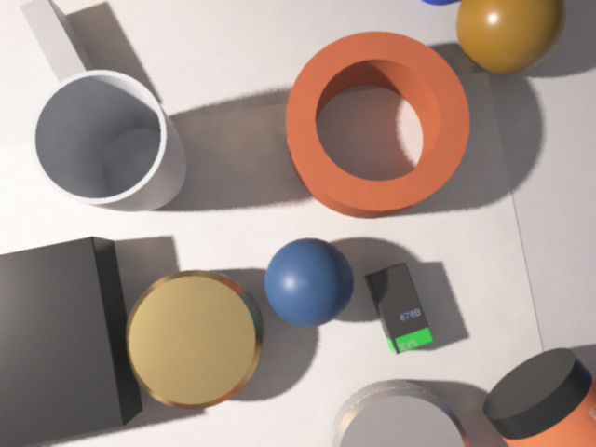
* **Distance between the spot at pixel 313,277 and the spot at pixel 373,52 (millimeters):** 143
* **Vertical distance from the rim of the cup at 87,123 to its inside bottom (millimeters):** 86
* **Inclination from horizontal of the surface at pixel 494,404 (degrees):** 90
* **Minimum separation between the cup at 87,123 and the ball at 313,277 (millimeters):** 75
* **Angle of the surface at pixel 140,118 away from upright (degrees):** 8
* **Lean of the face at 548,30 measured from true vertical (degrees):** 47
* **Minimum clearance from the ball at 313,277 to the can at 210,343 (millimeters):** 9
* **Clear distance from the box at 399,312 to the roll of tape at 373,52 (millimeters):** 33
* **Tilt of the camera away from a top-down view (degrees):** 5
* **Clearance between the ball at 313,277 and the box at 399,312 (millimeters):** 10
